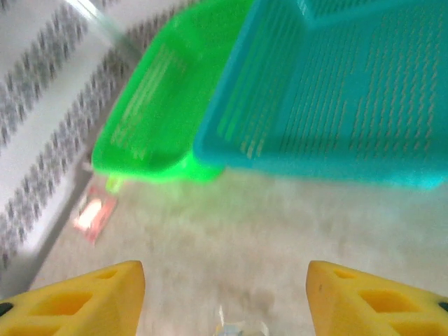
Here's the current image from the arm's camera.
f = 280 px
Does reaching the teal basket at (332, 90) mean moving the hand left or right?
Right.
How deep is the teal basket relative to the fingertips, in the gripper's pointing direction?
310 millimeters.
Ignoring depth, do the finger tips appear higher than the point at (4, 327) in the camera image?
Yes.
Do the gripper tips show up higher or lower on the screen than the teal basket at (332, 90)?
Lower.
